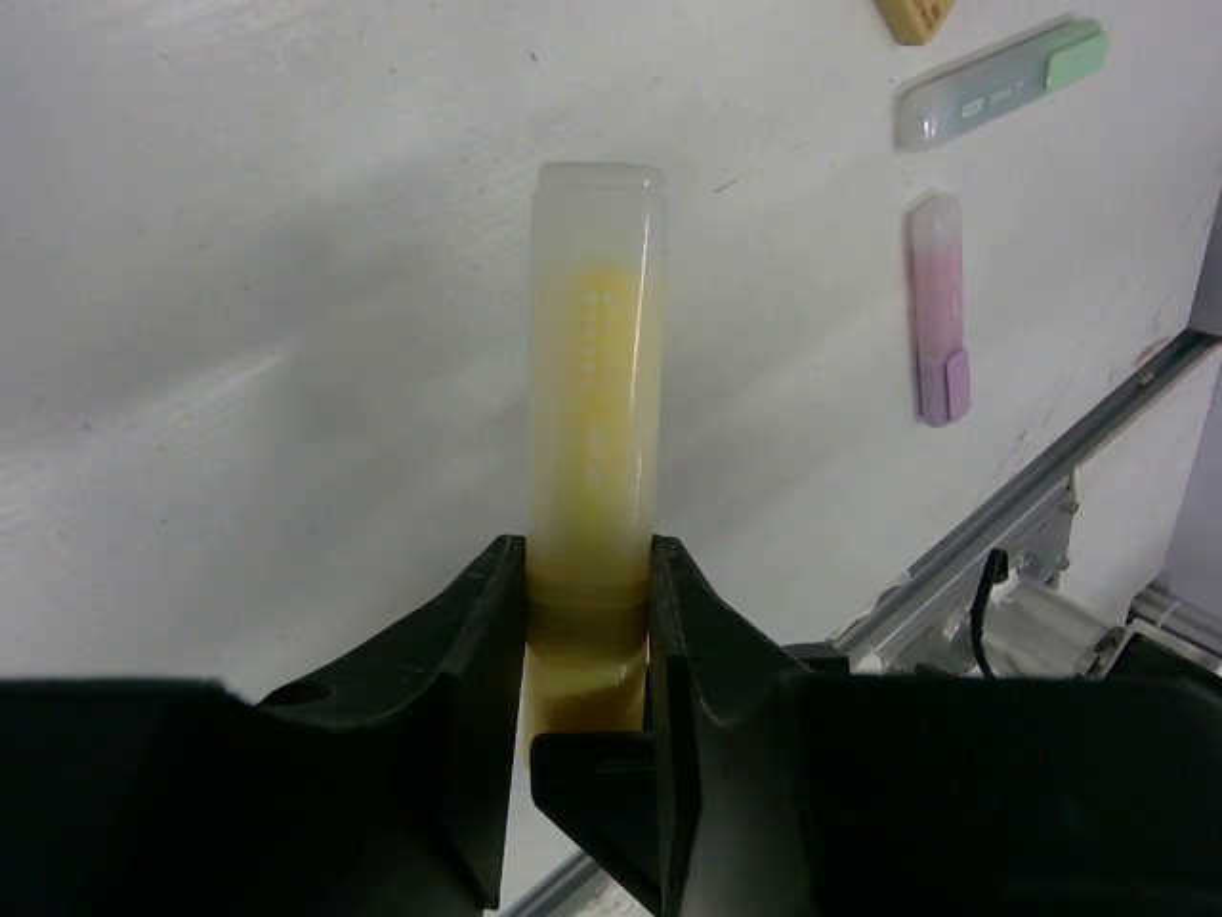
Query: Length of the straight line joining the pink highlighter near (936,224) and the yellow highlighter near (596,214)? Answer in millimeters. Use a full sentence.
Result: distance from the pink highlighter near (936,224) to the yellow highlighter near (596,214) is roughly 246mm
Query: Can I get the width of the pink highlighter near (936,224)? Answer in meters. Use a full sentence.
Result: A grasp on the pink highlighter near (936,224) requires a jaw opening of about 0.021m.
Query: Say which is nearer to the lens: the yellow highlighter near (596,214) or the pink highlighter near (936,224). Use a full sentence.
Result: Between the yellow highlighter near (596,214) and the pink highlighter near (936,224), the lens is nearest to the yellow highlighter.
